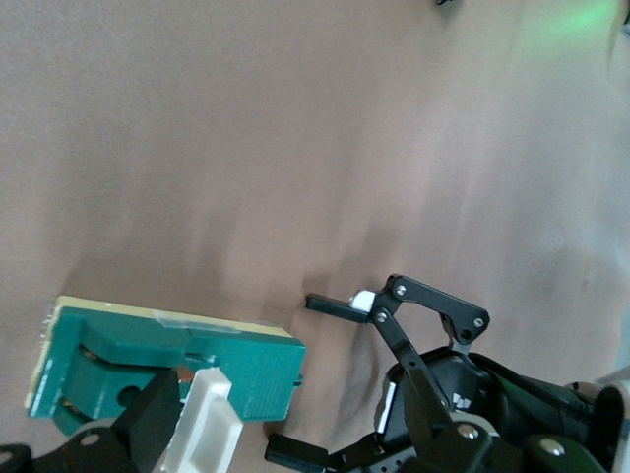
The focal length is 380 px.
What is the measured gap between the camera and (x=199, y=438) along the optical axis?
13.2 centimetres

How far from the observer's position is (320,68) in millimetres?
224

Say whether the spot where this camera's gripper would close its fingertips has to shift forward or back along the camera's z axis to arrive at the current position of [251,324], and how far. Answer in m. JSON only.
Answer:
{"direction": "forward", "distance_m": 0.057}

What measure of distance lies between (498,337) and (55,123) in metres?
0.389

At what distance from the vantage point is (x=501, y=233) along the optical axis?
1.152 ft

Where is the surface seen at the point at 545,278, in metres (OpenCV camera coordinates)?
(0.248, 0.044, 0.410)

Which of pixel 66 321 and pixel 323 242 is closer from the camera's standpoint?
pixel 66 321

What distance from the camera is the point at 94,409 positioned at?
5.44 inches

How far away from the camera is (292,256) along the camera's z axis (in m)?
0.233

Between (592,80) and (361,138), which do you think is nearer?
(361,138)

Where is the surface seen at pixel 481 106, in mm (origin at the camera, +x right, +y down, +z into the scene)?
(135, -107, 310)

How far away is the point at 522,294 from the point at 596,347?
22.4cm

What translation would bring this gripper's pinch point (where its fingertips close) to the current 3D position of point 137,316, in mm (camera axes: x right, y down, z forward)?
(-71, -24, 8)

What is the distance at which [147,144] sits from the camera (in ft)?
0.589

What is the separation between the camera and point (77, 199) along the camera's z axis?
6.59 inches

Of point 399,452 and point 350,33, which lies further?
point 350,33

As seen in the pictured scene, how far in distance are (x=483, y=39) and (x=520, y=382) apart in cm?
25.5

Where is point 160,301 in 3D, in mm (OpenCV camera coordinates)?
(-80, 32, 193)

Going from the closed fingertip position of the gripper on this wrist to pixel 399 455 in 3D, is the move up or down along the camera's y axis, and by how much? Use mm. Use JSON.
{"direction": "down", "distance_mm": 62}

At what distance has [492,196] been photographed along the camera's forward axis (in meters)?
0.335

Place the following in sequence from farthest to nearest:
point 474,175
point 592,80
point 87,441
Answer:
point 592,80
point 474,175
point 87,441

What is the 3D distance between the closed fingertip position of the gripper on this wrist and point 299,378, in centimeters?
5.1

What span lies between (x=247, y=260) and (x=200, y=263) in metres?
0.027

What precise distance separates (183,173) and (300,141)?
0.071 metres

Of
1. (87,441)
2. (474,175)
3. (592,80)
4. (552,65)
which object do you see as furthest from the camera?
(592,80)

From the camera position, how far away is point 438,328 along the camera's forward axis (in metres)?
0.321

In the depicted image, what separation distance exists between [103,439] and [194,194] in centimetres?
12.0
